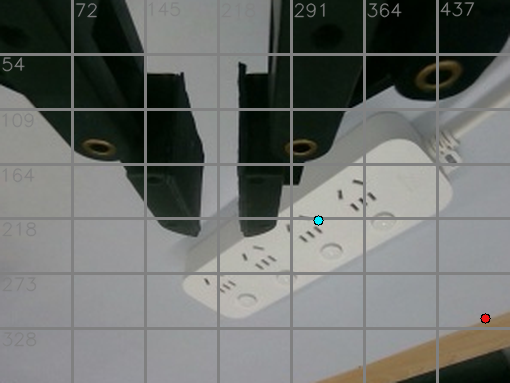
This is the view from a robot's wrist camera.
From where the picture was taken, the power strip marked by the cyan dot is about 24.5 centimetres away.
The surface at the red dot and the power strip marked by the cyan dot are 23.2 centimetres apart.
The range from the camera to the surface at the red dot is 35.7 centimetres.
